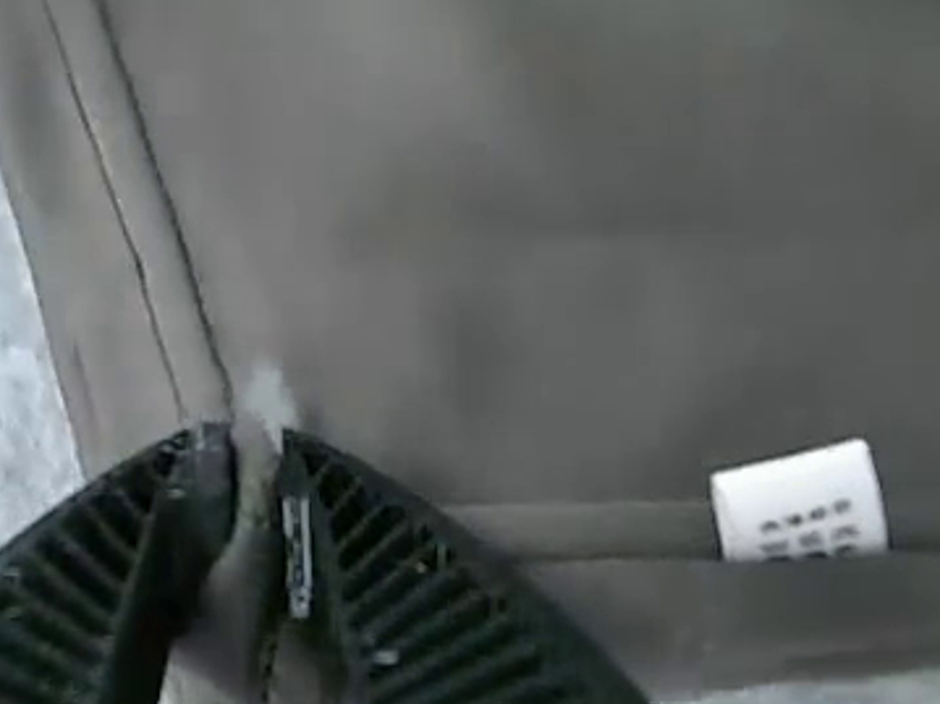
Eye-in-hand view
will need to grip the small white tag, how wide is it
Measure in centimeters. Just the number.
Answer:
1.3
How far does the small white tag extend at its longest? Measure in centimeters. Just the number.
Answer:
2.1
